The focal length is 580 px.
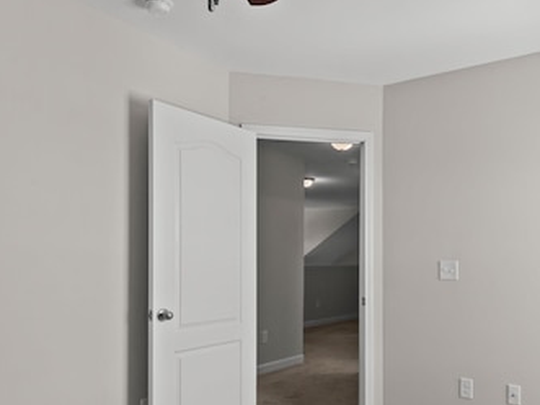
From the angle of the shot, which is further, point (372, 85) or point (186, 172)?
point (372, 85)

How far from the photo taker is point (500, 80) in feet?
11.0

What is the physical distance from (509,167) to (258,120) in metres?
1.61

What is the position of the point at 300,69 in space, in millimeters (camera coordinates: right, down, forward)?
(210, -832, 3716)

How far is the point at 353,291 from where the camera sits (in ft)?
35.0

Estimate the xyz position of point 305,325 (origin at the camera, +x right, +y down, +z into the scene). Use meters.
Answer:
(0.60, 2.02, 9.31)

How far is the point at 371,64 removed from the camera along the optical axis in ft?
11.7

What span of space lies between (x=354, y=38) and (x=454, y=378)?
2.11 m

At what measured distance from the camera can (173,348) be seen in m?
3.10

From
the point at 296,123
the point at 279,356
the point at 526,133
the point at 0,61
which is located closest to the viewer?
the point at 0,61

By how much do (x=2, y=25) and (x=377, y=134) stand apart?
7.23 feet

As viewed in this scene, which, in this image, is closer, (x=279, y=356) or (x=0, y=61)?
(x=0, y=61)

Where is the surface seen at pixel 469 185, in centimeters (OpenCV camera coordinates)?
(123, -11, 344)

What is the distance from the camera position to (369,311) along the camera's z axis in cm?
377

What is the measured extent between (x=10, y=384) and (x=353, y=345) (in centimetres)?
543

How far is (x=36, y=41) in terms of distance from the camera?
2796 millimetres

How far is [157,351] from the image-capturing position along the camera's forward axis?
3.01m

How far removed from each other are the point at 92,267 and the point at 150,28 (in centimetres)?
129

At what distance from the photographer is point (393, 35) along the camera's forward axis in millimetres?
3100

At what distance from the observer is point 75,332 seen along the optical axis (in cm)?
284

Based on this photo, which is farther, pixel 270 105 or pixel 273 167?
pixel 273 167

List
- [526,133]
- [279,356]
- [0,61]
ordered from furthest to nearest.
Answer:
[279,356]
[526,133]
[0,61]

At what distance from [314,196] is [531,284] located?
5.90 meters
